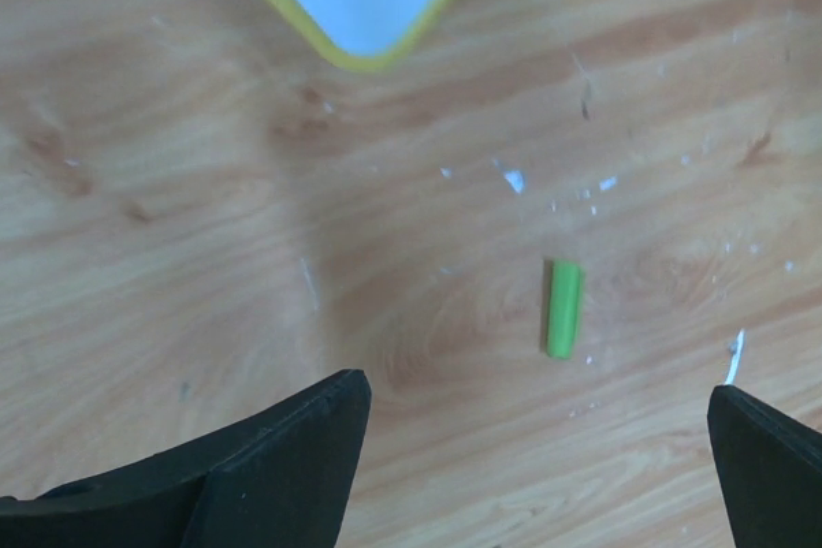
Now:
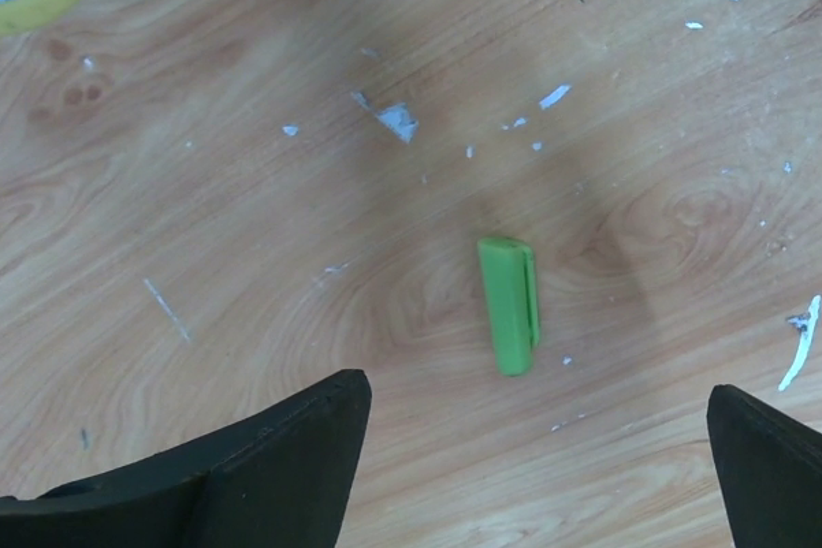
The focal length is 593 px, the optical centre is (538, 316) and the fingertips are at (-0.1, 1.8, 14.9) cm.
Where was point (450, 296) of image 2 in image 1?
[521, 301]
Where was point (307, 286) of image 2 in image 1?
[423, 280]
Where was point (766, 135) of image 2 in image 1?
[718, 226]
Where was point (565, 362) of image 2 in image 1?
[588, 361]
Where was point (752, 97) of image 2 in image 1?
[713, 204]
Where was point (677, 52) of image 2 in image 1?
[678, 171]
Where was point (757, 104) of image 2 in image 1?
[714, 208]
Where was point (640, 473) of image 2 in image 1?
[626, 459]
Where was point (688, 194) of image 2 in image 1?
[675, 255]
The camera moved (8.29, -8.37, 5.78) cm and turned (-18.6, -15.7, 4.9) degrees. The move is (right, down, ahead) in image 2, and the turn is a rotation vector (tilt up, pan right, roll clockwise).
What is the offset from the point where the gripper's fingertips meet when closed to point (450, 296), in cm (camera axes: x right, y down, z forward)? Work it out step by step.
In image 1: (521, 301)
Lens distortion: small
With the camera's turn undone = (521, 301) rotated by (18.6, 15.7, -4.9) degrees = (682, 89)
Shift in x = 682 - 450 = 232 px
Pixels from centre = 682 - 538 = 144 px
Depth = (focal length × move right - pixels from centre × move ahead) / shift = (593 × 8.29 - 144 × 5.78) / 232 = (4915.97 - 832.32) / 232 = 4083.65 / 232 = 17.6 cm
Right of the camera = (x - centre x) × depth / focal length = (450 - 538) × 17.6 / 593 = -2.6 cm
Down from the camera = (y - centre y) × depth / focal length = (296 - 316) × 17.6 / 593 = -0.6 cm
Offset = (right, down, depth) - fingertips = (-2.6, -0.6, 17.6) - (-0.1, 1.8, 14.9) = (-2.5, -2.4, 2.7) cm
Between the fingers? no
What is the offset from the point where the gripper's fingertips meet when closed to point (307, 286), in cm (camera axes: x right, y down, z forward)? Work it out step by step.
In image 1: (423, 280)
Lens distortion: small
With the camera's turn undone = (423, 280) rotated by (18.6, 15.7, -4.9) degrees = (574, 81)
Shift in x = 574 - 307 = 267 px
Pixels from centre = 574 - 538 = 36 px
Depth = (focal length × move right - pixels from centre × move ahead) / shift = (593 × 8.29 - 36 × 5.78) / 267 = (4915.97 - 208.08) / 267 = 4707.89 / 267 = 17.6 cm
Right of the camera = (x - centre x) × depth / focal length = (307 - 538) × 17.6 / 593 = -6.9 cm
Down from the camera = (y - centre y) × depth / focal length = (286 - 316) × 17.6 / 593 = -0.9 cm
Offset = (right, down, depth) - fingertips = (-6.9, -0.9, 17.6) - (-0.1, 1.8, 14.9) = (-6.8, -2.7, 2.7) cm
Between the fingers? no
